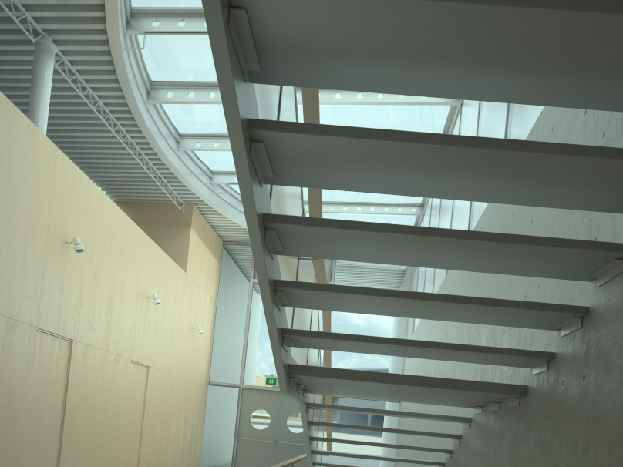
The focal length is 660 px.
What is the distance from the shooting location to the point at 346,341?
3612 millimetres

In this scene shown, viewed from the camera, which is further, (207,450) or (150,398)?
(207,450)

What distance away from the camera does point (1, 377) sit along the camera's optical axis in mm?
6680

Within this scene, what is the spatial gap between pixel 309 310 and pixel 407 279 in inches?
427

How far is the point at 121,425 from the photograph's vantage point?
997cm

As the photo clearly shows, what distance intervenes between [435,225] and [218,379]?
6.94 metres

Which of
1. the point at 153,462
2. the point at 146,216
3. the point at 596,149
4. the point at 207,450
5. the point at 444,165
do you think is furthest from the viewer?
the point at 207,450

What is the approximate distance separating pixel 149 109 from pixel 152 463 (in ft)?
19.6

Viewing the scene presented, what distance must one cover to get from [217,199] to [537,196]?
457 inches

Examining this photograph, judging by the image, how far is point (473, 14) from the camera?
1.96 metres

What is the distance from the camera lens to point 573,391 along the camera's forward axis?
10.2ft

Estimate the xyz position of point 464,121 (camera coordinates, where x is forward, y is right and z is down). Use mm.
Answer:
(9438, 2057, -1439)

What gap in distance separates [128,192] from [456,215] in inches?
281

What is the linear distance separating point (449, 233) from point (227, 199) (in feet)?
38.7

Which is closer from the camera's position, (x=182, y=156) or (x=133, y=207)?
(x=182, y=156)

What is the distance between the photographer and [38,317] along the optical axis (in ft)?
24.5

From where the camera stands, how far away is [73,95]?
384 inches

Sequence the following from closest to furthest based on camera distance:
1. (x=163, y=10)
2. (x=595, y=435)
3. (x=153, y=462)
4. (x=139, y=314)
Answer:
(x=595, y=435) < (x=163, y=10) < (x=139, y=314) < (x=153, y=462)

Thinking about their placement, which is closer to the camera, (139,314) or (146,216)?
(139,314)

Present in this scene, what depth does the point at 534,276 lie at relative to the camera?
124 inches

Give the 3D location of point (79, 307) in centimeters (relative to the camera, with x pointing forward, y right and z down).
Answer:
(856, -297, 95)

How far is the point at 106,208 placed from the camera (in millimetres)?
9475

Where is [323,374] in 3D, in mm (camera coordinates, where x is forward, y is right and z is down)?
(4064, 72, 868)
